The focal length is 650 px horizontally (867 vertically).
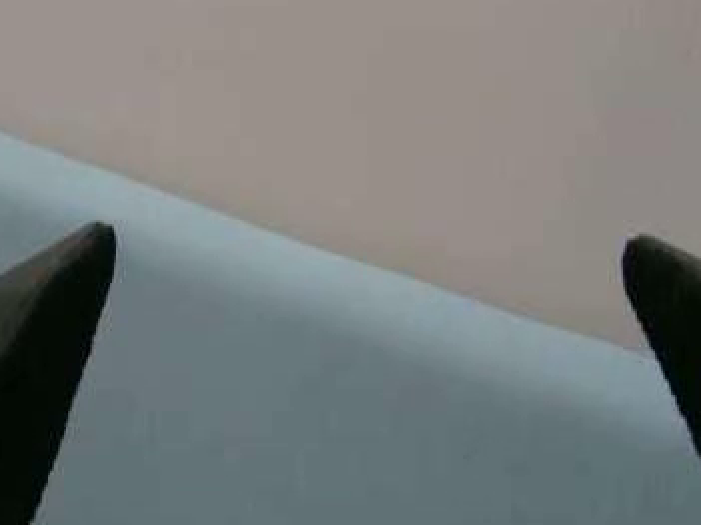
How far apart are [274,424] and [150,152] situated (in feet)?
1.031

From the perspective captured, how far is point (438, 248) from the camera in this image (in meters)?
0.746

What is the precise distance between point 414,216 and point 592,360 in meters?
0.223

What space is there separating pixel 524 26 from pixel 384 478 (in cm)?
37.9

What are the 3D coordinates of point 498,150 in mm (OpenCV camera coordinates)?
(160, -92, 715)

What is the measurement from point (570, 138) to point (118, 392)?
53.0 cm

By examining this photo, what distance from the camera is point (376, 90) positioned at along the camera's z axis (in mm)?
729

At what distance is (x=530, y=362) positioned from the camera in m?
0.624

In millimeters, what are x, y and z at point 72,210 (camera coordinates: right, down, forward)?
(-308, -43, 699)

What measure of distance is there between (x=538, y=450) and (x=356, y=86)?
348 mm

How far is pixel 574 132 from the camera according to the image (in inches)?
27.41

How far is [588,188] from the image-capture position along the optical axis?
70.2 cm

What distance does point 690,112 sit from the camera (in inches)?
26.38

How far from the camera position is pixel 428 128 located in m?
0.725

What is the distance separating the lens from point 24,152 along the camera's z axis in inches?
29.26

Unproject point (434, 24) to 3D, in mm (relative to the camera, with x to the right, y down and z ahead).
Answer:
(90, -193, 705)

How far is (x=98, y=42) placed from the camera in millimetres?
788

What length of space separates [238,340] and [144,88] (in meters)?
0.287
